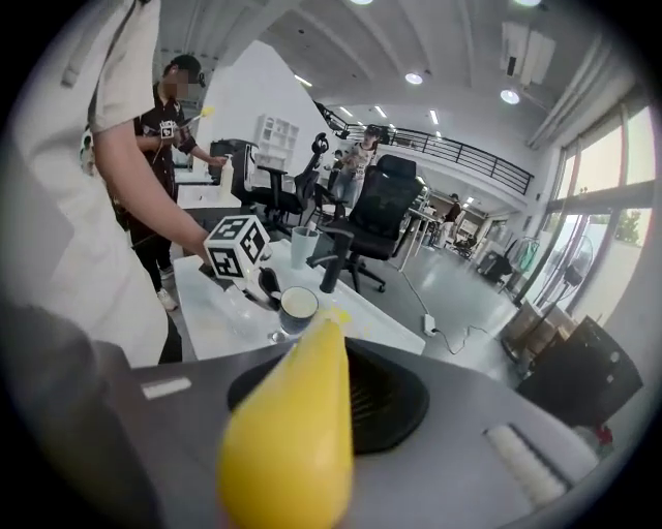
Operator: I'm wondering how far the point at column 385, row 226 is from the point at column 388, row 268.
[A] 1646 mm
[B] 3453 mm
[C] 7244 mm
[D] 784 mm
Robot: D
Operator: How far from the camera would you say the point at column 265, row 232 is?
[A] 251 mm
[B] 673 mm
[C] 153 mm
[D] 411 mm
Robot: A
Operator: Has the point at column 243, row 252 got more than 100 mm of space between it and the camera?
[A] Yes
[B] No
Robot: A
Operator: What's the camera depth reading for the point at column 210, row 257?
[A] 664 mm
[B] 361 mm
[C] 196 mm
Robot: C
